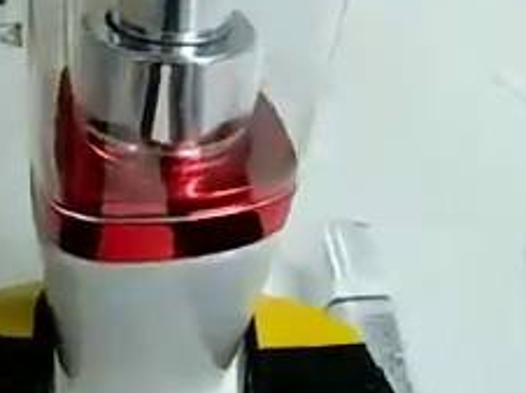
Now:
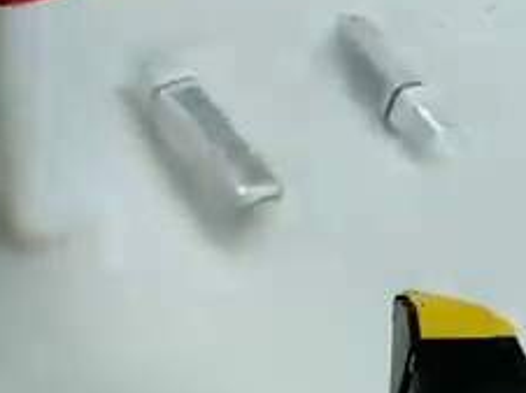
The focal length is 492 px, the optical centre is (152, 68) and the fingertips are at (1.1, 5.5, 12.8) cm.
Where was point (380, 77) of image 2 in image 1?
out of view
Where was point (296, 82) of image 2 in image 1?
[502, 305]
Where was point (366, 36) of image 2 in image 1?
out of view
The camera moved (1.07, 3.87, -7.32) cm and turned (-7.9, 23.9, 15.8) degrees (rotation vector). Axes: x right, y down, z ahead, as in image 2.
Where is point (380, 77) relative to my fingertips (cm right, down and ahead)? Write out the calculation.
Same point in image 1: out of view, so can't triangulate
Depth ≈ 28.7 cm
Right of the camera ≈ 14.4 cm
Down from the camera ≈ 0.6 cm
Offset = (right, down, depth) - fingertips = (14.4, 0.6, 28.7) - (1.1, 5.5, 12.8) = (13.3, -4.9, 15.9) cm
Is that point where the fingertips would close? no
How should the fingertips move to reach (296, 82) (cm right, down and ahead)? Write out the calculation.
Same point in image 1: (502, 305)
Lens distortion: too large to triangulate
Depth ≈ 31.7 cm
Right of the camera ≈ 9.6 cm
Down from the camera ≈ 0.9 cm
Offset = (right, down, depth) - fingertips = (9.6, 0.9, 31.7) - (1.1, 5.5, 12.8) = (8.5, -4.6, 18.9) cm
Is that point where the fingertips would close? no
